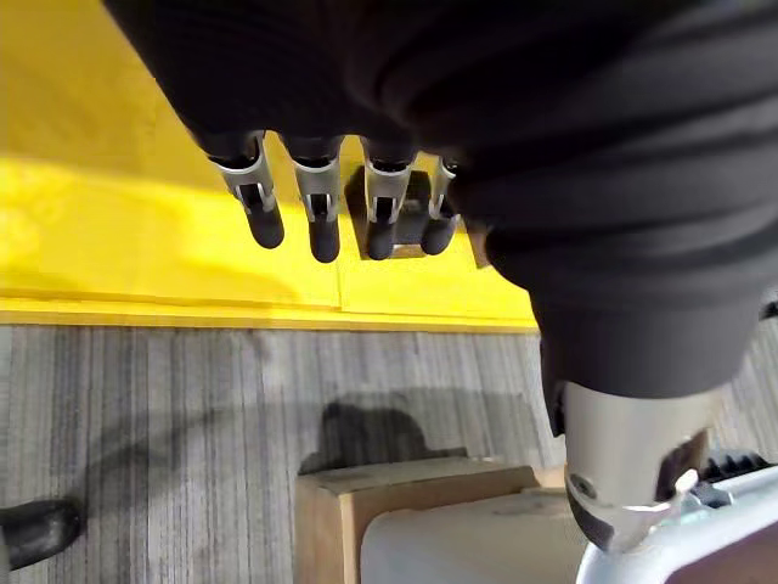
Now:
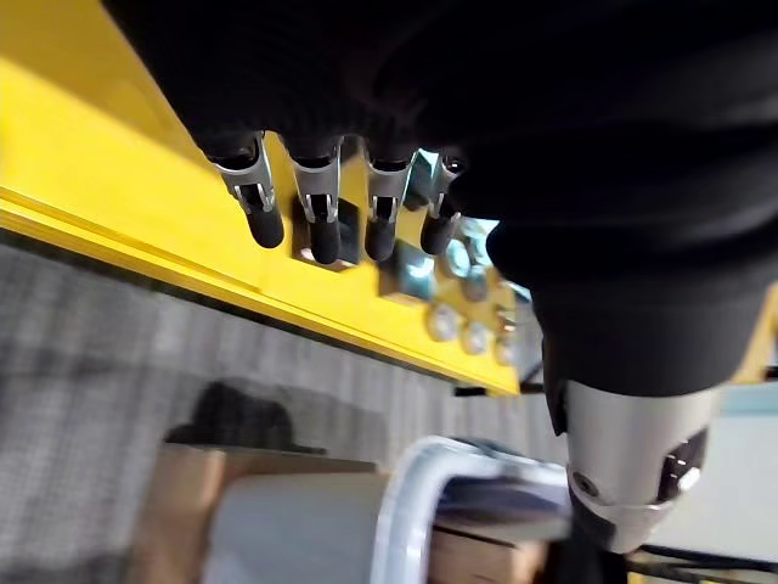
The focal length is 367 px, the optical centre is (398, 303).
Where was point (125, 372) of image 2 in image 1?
[247, 415]
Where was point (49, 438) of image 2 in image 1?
[198, 493]
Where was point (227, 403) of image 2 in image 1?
[348, 422]
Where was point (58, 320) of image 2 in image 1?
[176, 382]
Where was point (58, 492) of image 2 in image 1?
[219, 541]
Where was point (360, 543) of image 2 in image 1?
out of view
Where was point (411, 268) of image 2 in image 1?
hidden
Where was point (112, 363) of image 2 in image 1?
[233, 409]
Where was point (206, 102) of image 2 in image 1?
on the gripper
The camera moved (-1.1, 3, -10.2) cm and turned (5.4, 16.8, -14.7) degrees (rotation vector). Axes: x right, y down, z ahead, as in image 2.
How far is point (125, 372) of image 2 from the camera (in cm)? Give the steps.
Same point in image 1: (247, 415)
Lens distortion: small
Corrected for the turn = (247, 415) rotated by (-5.4, -16.8, 14.7) degrees = (54, 413)
Shift in x = 54 − 125 = -71 px
Pixels from centre = 54 − 398 = -344 px
Depth = (focal length × move right − pixels from centre × move ahead) / shift = (367 × (-1.1) − (-344) × (-10.2)) / (-71) = (-403.7 − 3508.8) / (-71) = -3912.5 / (-71) = 55.1 cm
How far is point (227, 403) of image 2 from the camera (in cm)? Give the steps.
Same point in image 1: (348, 422)
Lens distortion: small
Corrected for the turn = (348, 422) rotated by (-5.4, -16.8, 14.7) degrees = (188, 442)
Shift in x = 188 − 227 = -39 px
Pixels from centre = 188 − 398 = -210 px
Depth = (focal length × move right − pixels from centre × move ahead) / shift = (367 × (-1.1) − (-210) × (-10.2)) / (-39) = (-403.7 − 2142) / (-39) = -2545.7 / (-39) = 65.3 cm
